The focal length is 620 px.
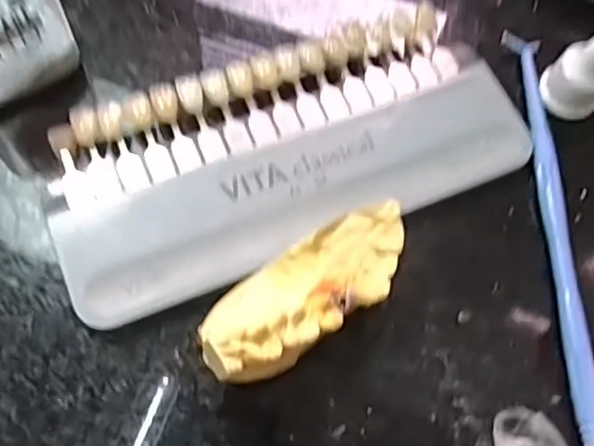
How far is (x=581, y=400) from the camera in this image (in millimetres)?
172

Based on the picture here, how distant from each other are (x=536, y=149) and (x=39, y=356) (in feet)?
0.534

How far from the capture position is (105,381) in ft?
0.551

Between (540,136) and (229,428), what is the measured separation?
13.3 centimetres

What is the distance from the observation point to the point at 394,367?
175mm

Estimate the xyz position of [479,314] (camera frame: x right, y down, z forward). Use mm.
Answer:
(54, 27, 183)

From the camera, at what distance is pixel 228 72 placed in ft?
0.650

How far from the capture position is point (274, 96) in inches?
7.89

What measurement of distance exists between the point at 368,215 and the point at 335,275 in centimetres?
1.9

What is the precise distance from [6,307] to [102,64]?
8.7 centimetres

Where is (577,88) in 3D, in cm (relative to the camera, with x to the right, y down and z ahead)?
(9.1, -4.4, 20.1)

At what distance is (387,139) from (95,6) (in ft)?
0.369

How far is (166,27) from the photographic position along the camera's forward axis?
21.5 cm

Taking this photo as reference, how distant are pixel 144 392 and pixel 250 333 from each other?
1.62 inches

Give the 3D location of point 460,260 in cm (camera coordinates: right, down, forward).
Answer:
(5.0, 1.1, 18.8)

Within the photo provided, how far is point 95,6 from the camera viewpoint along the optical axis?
0.215 metres

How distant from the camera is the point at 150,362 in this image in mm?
170

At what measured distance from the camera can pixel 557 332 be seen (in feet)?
0.594

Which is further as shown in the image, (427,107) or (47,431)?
(427,107)

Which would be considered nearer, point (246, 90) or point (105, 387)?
point (105, 387)

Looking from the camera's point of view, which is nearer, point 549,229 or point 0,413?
point 0,413
